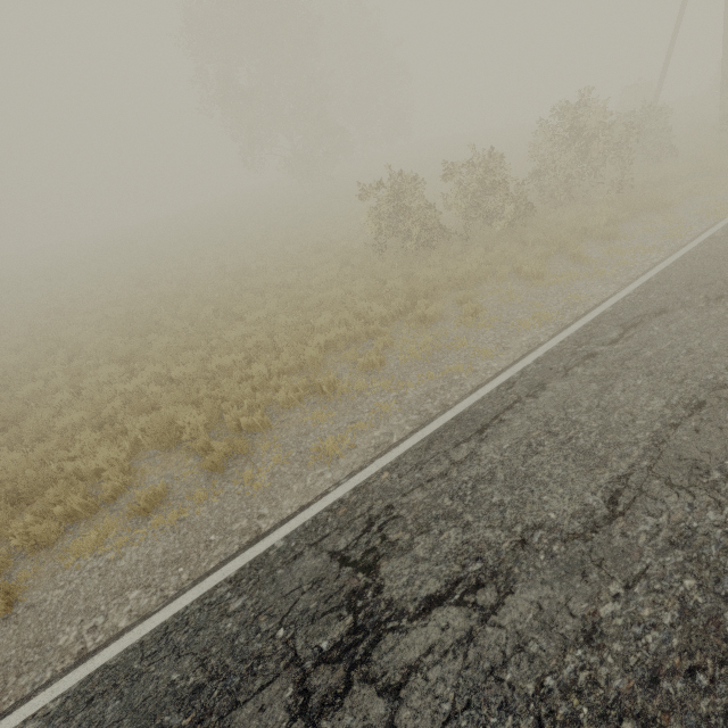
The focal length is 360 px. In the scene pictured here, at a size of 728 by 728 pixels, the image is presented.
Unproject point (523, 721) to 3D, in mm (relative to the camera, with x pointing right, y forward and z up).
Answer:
(1227, 2795, -2747)

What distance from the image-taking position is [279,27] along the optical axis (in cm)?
2441

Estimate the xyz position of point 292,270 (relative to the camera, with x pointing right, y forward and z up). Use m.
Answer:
(-2.84, 14.56, 3.75)

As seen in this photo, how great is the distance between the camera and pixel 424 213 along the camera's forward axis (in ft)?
38.7

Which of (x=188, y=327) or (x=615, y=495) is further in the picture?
(x=188, y=327)

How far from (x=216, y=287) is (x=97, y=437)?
8935 millimetres

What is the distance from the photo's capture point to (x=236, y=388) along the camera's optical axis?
7770mm

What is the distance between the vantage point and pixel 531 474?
455 cm

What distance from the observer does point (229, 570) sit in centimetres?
446

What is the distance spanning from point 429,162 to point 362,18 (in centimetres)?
1726

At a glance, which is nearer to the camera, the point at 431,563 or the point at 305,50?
the point at 431,563

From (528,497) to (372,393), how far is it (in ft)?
11.1

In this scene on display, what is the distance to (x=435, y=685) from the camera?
3086 mm

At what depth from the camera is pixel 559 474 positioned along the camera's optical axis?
446 cm

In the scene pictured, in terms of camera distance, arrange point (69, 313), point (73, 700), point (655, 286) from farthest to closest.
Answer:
point (69, 313) → point (655, 286) → point (73, 700)

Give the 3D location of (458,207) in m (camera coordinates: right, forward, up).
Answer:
(3.14, 12.02, 5.17)

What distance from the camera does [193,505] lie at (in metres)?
5.65

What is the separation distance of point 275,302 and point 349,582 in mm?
9266

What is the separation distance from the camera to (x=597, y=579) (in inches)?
136

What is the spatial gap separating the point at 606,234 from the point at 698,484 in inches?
344

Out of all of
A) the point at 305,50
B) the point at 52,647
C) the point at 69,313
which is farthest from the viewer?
the point at 305,50

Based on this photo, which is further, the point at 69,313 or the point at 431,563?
the point at 69,313

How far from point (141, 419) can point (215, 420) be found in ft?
5.42
